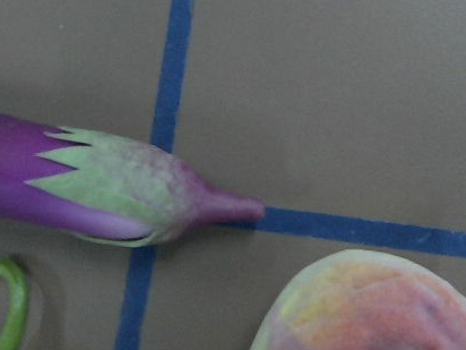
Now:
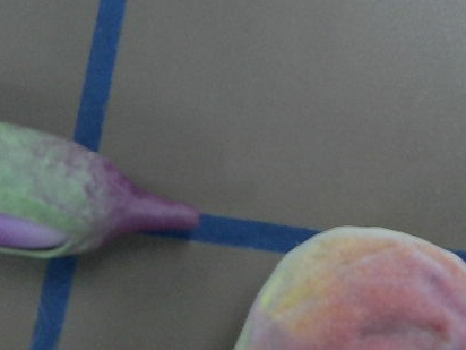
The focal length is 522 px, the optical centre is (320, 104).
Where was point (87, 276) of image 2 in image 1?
[166, 265]
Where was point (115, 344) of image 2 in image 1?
[192, 325]
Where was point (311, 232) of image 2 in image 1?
[364, 224]
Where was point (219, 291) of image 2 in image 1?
[283, 278]
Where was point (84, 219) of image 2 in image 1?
[167, 213]
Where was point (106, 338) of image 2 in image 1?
[184, 319]
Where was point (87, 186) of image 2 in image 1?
[169, 184]
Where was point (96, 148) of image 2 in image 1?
[170, 150]
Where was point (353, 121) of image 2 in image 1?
[400, 122]
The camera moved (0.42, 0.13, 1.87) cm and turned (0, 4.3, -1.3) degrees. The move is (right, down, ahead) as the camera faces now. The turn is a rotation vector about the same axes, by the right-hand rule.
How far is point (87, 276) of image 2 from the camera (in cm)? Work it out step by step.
Same point in image 1: (166, 265)
Lens distortion: small
With the camera's turn undone = (166, 265) rotated by (0, -4.3, 1.3) degrees = (119, 265)
Disparity in x = 119 - 87 = 32 px
Pixels from centre = 119 - 320 = -201 px
Depth = (focal length * move right - pixels from centre * move ahead) / disparity = (522 * 0.42 - (-201) * 1.87) / 32 = (219.24 - (-375.87)) / 32 = 595.11 / 32 = 18.6 cm
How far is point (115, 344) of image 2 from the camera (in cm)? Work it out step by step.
Same point in image 1: (192, 325)
Lens distortion: small
With the camera's turn undone = (192, 325) rotated by (0, -4.3, 1.3) degrees = (144, 326)
Disparity in x = 144 - 115 = 29 px
Pixels from centre = 144 - 320 = -176 px
Depth = (focal length * move right - pixels from centre * move ahead) / disparity = (522 * 0.42 - (-176) * 1.87) / 29 = (219.24 - (-329.12)) / 29 = 548.36 / 29 = 18.9 cm
